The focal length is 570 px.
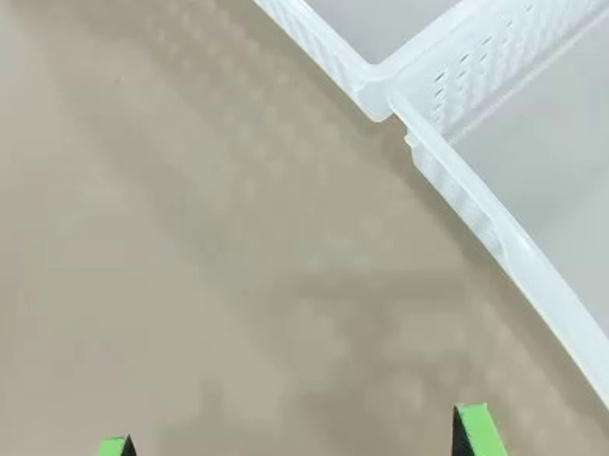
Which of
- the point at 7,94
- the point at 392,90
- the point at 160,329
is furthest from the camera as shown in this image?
the point at 7,94

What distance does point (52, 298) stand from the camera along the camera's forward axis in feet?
0.86

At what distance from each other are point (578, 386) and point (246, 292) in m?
0.16

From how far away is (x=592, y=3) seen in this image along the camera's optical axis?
241mm

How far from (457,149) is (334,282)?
0.08 meters

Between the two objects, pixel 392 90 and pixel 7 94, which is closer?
pixel 392 90

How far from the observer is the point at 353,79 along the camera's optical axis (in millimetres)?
189

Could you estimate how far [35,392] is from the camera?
0.26 metres

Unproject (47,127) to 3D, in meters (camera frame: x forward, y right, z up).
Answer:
(0.280, -0.136, 0.056)

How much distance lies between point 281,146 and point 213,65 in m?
0.06

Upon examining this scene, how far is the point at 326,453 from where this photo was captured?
0.23 meters

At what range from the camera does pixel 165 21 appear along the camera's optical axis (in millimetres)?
282

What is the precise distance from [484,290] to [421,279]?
0.03 m

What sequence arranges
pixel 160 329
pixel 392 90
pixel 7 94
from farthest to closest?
pixel 7 94
pixel 160 329
pixel 392 90

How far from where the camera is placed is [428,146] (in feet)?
0.58

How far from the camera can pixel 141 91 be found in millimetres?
276

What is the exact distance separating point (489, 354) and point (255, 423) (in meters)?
0.11

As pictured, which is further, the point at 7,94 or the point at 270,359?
the point at 7,94

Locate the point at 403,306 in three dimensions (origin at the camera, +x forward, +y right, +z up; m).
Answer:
(0.242, 0.043, -0.033)

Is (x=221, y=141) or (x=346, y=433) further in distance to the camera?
(x=221, y=141)

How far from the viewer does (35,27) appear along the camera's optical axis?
11.59 inches

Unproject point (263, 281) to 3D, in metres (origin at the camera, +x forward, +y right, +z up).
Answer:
(0.251, -0.018, -0.024)

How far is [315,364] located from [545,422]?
0.350 ft
